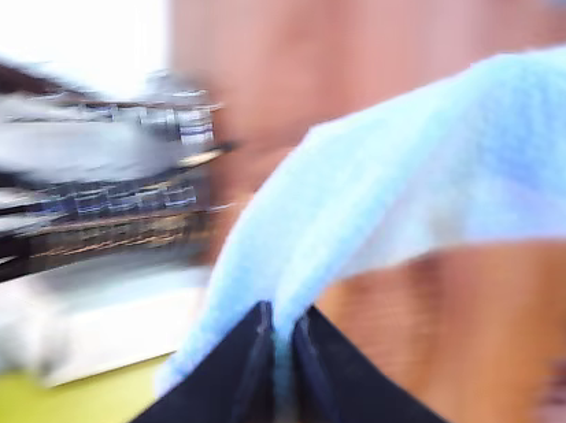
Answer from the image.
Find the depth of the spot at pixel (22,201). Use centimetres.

42.3 cm

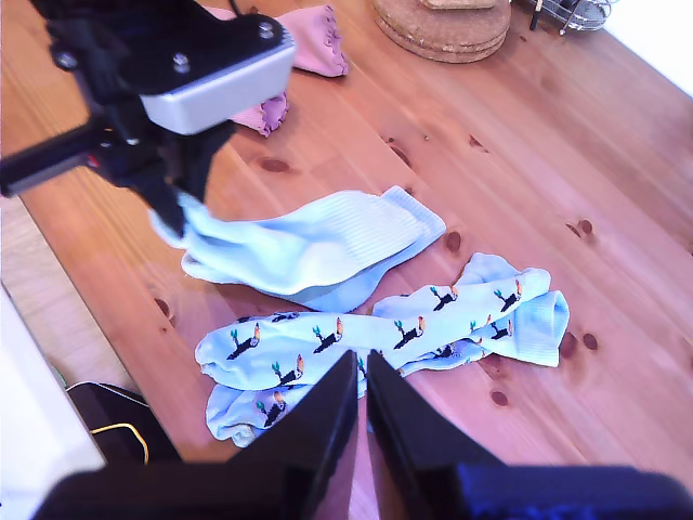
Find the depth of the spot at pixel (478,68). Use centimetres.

60.1 cm

